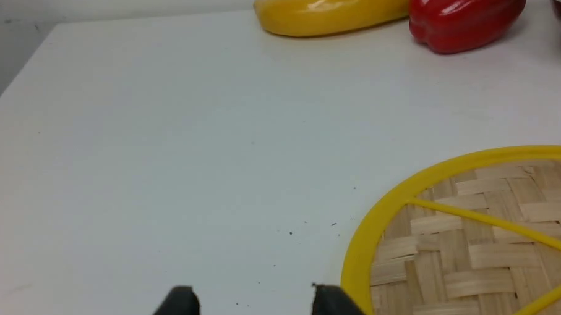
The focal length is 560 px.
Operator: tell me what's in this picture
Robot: a white tabletop with a round woven item with a yellow rim on the right, shiny yellow and red objects along the top edge, and two dark gripper tips at the bottom.
Operator: How far is the spot at (495, 267) from me, looking through this camera?
Robot: 265 mm
Operator: How much more remote from the camera is the surface at (185, 179) than the surface at (253, 251)?
Robot: 55 mm
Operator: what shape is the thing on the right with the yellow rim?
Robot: it looks round, though part of it is cut off by the edge of the photo.
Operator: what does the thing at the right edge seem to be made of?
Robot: it seems to be made of woven strips of bamboo or something similar.
